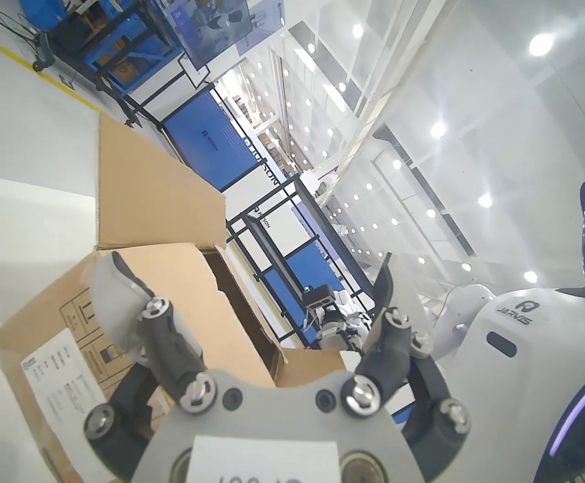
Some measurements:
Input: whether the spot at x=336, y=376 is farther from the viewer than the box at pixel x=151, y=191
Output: no
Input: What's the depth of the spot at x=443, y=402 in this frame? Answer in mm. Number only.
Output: 63
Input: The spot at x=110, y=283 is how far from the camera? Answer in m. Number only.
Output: 0.082
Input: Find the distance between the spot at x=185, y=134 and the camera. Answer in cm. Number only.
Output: 334.7
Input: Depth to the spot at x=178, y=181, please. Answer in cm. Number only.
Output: 28.1
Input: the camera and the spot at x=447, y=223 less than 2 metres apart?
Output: no
